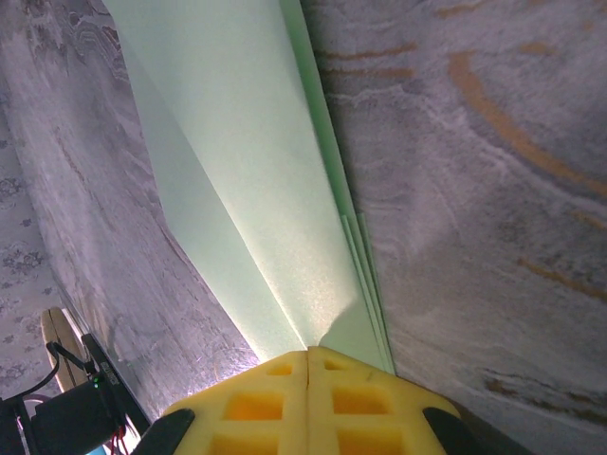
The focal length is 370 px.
Q: Could you tell me how far to the left or right the curled light green paper sheet at (220, 66) is from the fingers? A rough figure will do.
A: 2 centimeters to the left
Q: How far is the curled light green paper sheet at (220, 66) displaced vertically from the end effector's aim, in the end effector frame? A rough figure will do.
A: 7 centimeters up
Q: How far is the curled light green paper sheet at (220, 66) in front of your fingers, counting only the direction they point? A rough figure will do.
A: around 2 centimeters
